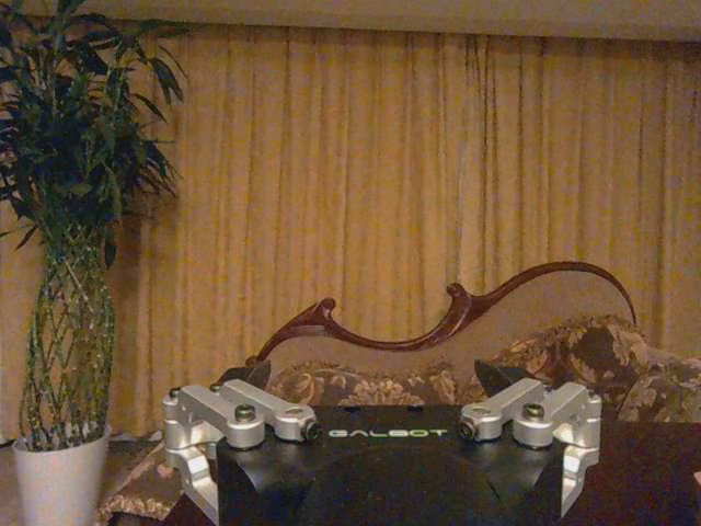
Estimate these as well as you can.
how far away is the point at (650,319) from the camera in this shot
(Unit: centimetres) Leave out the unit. 248.0
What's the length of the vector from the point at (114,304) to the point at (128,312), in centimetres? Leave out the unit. 8.5
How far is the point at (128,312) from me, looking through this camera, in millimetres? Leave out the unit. 2349
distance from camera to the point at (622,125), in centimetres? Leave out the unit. 245.0
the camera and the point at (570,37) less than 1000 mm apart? No
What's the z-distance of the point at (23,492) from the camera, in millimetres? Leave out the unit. 1597
